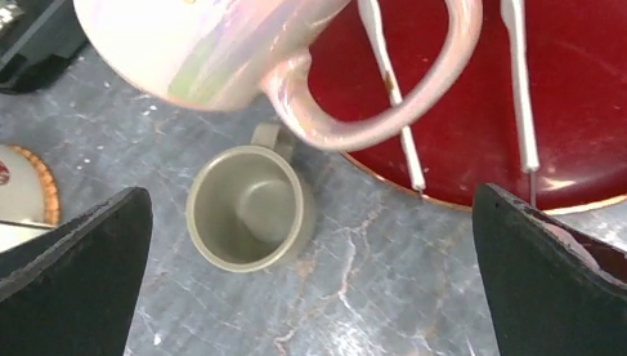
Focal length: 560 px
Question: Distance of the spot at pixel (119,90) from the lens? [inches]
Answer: 15.4 in

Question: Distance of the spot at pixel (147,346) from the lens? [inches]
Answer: 14.2 in

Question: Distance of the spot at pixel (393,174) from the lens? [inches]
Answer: 12.4 in

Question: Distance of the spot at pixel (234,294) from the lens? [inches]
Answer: 13.8 in

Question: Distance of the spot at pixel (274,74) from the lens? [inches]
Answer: 7.5 in

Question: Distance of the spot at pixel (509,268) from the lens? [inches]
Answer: 4.8 in

